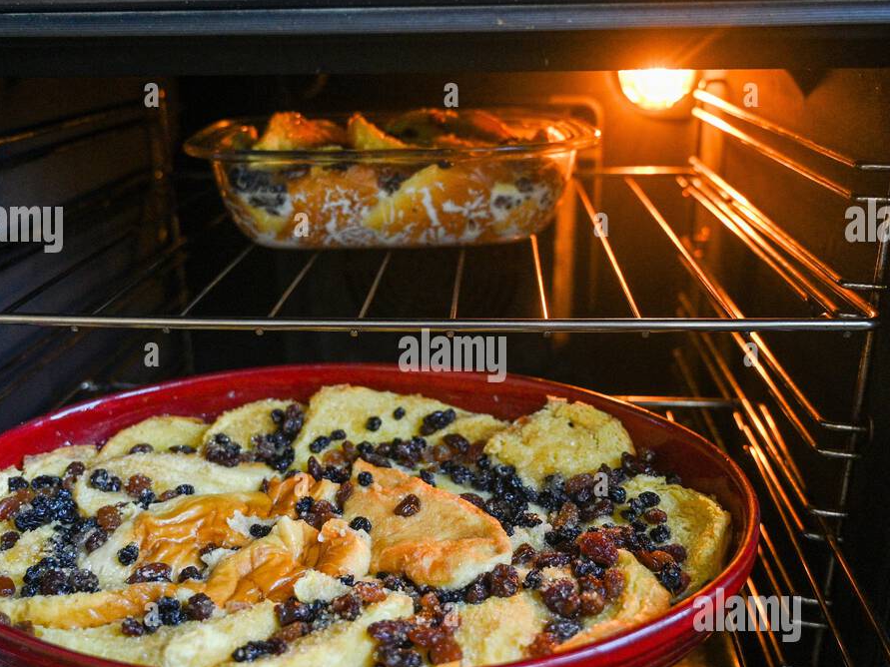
Query: Between the bread and butter pudding @ (340, 536) and the glass baking dish @ (395, 175), what's closest to the camera?
Result: the bread and butter pudding
